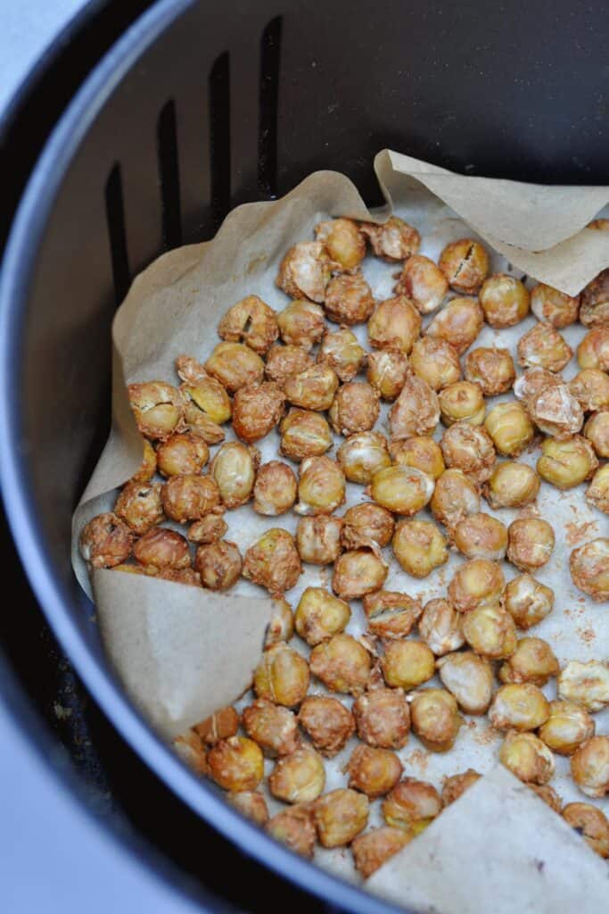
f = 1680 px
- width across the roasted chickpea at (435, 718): 1 cm
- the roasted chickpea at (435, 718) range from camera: 27 cm
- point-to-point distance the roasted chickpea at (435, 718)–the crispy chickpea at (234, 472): 5 cm
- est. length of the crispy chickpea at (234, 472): 1 cm
